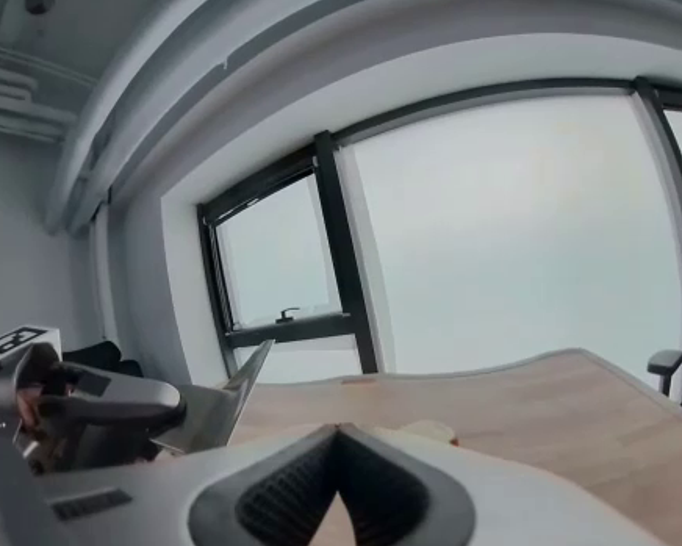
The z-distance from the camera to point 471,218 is ninety-two centimetres.
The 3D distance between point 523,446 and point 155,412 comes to forty-six centimetres.
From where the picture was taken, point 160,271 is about one hundred fifteen centimetres away.
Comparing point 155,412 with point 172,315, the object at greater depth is point 172,315.
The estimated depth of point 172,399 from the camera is thirteen centimetres.
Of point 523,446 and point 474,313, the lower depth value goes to point 523,446.
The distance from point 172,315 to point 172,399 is one hundred twenty-six centimetres.
